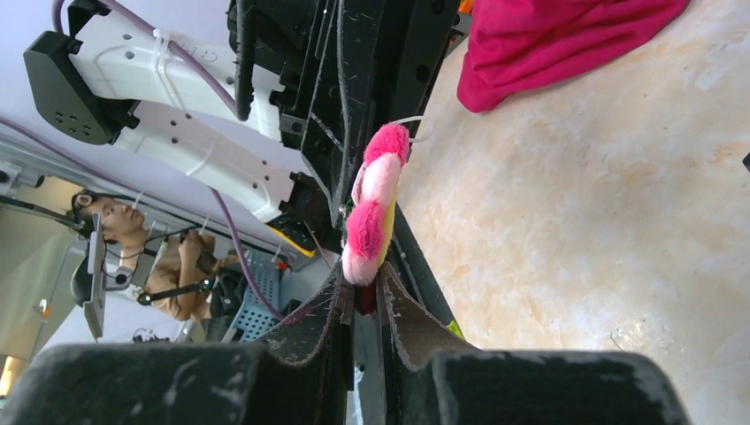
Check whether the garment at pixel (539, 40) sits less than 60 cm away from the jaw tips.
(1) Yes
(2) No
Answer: (1)
